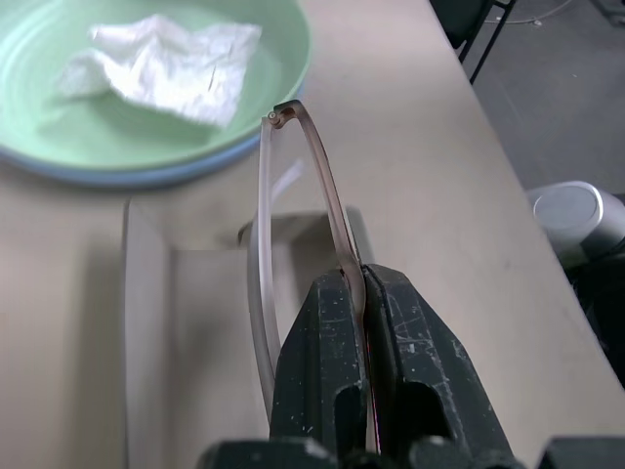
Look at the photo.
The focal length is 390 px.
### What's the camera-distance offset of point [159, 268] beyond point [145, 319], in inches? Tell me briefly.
Something like 0.8 inches.

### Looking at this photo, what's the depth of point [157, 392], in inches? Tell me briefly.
Point [157, 392] sits about 5.4 inches away.

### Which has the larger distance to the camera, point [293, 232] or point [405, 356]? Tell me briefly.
That's point [293, 232].

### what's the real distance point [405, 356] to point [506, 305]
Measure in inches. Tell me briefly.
5.1 inches

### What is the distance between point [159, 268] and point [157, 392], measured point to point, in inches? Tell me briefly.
Just about 1.9 inches.

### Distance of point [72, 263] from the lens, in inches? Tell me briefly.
Maybe 6.7 inches.

